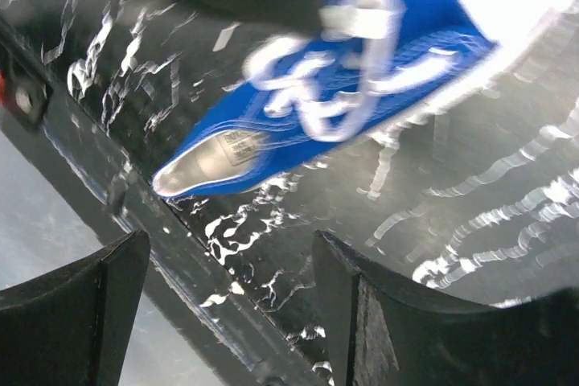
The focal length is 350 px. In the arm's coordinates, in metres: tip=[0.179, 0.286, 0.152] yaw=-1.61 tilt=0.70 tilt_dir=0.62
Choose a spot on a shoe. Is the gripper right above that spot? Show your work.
Shoe: at (403, 55)
Going straight down, the gripper lands at: (316, 166)
Offset right in the picture ≈ 0.054 m
Offset up in the picture ≈ 0.075 m
Picture right, in the arm's axes = (cos(yaw), sin(yaw)) = (cos(-1.61), sin(-1.61)) = (-0.039, -0.999)
Picture up, in the arm's axes = (-sin(yaw), cos(yaw)) = (0.999, -0.039)
Move = offset right × picture right + offset up × picture up = 0.054 × (-0.039, -0.999) + 0.075 × (0.999, -0.039) = (0.073, -0.057) m
Goal = tip + move = (0.179, 0.286) + (0.073, -0.057) = (0.252, 0.229) m
Length of the move = √(0.073² + (-0.057)²) = 0.093 m
Lined up (within 0.02 m)? 0.093 ≥ 0.02, so no
